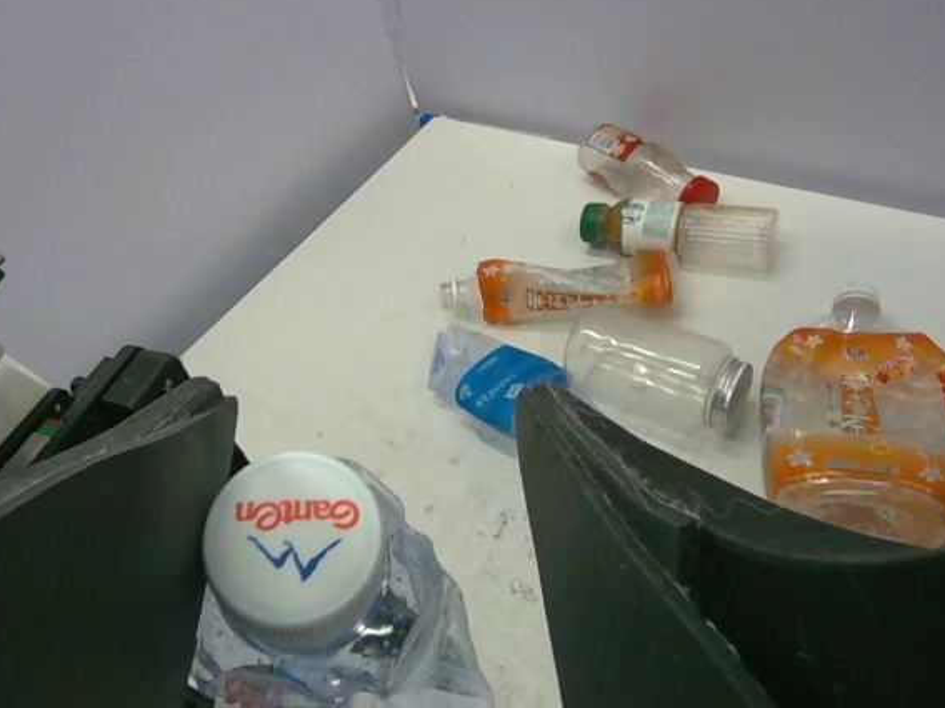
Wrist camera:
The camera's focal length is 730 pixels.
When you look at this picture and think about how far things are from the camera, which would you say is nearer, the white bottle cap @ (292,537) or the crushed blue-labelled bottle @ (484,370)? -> the white bottle cap
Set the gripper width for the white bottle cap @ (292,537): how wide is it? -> 29 millimetres
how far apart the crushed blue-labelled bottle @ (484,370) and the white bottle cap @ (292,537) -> 495 millimetres
